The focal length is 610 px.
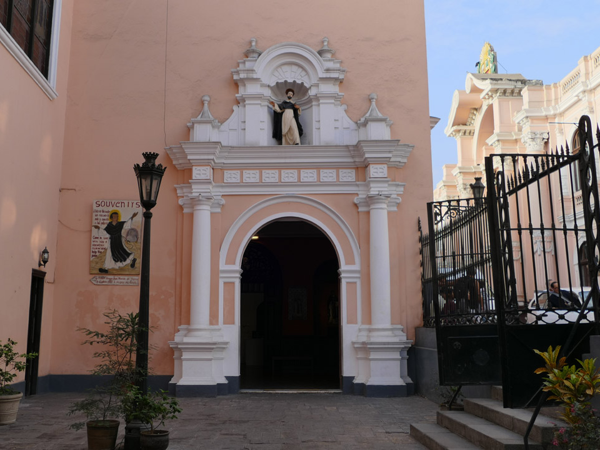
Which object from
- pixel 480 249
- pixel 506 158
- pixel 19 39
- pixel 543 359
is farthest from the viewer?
pixel 506 158

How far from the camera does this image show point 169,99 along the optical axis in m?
11.8

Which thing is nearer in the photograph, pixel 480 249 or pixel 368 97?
pixel 480 249

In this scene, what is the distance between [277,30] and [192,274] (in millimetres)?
5133

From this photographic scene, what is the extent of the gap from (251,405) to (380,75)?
6.69 m

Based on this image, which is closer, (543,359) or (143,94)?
(543,359)

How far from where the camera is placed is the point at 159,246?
11.3m

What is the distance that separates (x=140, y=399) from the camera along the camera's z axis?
230 inches

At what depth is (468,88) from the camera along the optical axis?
1056 inches

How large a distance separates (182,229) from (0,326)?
3545 millimetres

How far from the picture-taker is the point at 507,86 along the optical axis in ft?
76.4

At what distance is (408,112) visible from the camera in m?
11.8

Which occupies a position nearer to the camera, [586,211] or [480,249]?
[586,211]

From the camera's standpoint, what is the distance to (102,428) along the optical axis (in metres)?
5.90

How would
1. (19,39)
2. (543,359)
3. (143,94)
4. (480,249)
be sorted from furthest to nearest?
(143,94) → (19,39) → (480,249) → (543,359)

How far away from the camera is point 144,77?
39.1 feet

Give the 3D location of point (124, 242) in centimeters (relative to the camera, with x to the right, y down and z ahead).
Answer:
(-324, 32, 1123)

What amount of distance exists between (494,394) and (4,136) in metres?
7.55

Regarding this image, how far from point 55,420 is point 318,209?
5709 millimetres

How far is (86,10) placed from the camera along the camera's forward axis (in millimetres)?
12185

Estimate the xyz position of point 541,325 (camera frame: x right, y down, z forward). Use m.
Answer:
(2.25, 0.94, 5.74)

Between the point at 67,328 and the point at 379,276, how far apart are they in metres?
5.74

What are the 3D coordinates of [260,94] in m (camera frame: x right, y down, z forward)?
(-0.76, -2.51, 11.73)
